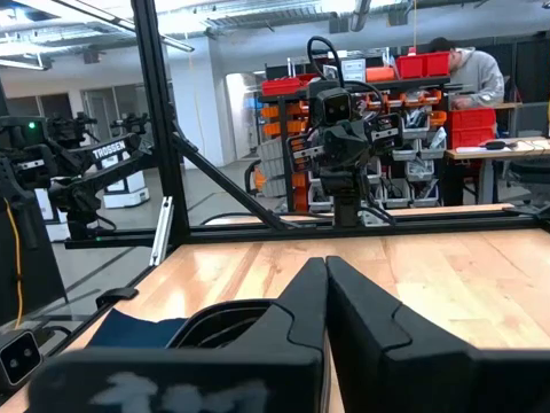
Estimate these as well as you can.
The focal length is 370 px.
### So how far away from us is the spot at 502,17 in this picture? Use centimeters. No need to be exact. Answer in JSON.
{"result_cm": 404}

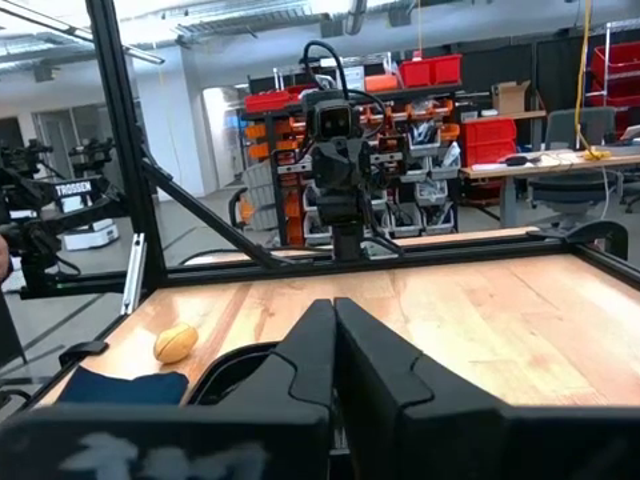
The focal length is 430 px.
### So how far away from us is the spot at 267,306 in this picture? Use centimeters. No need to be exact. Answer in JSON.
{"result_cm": 64}

